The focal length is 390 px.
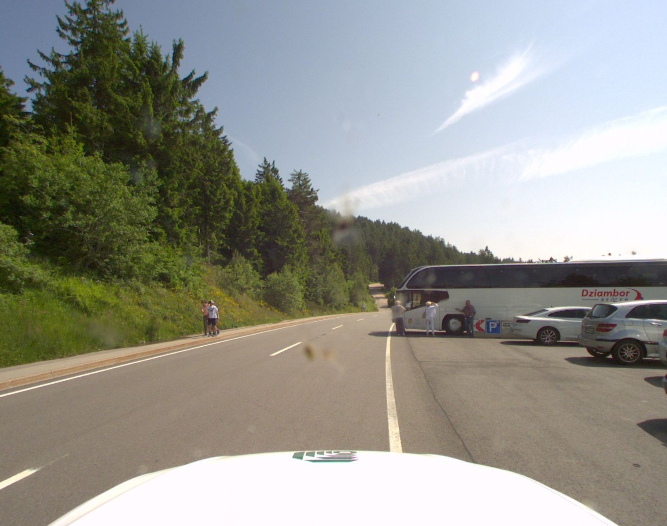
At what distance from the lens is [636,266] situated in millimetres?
17529

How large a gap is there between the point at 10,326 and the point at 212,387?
7.87 m

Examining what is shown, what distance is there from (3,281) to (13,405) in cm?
835

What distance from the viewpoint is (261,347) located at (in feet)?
44.1

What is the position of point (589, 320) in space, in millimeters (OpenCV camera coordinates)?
(6791, 1534, 10634)

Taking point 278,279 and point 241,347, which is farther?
point 278,279

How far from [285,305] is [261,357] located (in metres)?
27.0

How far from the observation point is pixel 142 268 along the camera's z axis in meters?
19.4

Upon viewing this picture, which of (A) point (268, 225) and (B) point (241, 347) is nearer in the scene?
(B) point (241, 347)

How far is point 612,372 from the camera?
334 inches

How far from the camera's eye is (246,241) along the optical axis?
43.0 metres

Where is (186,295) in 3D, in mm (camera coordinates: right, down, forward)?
(-8729, 1950, 22816)

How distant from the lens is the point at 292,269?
44.8 m

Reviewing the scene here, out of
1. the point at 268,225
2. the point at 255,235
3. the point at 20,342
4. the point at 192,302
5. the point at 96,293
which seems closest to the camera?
the point at 20,342

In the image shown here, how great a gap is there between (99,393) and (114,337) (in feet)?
27.2

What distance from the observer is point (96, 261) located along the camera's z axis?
17.3m

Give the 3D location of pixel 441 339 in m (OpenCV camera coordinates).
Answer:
(4.44, 3.18, 16.28)

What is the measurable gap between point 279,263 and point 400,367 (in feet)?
145

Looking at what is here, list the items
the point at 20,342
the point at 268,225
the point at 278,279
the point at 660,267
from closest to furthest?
the point at 20,342 → the point at 660,267 → the point at 278,279 → the point at 268,225

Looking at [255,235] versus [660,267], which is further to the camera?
[255,235]

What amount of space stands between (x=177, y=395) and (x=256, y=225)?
38486 mm

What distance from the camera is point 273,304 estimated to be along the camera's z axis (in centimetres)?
3788

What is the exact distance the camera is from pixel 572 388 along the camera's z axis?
271 inches
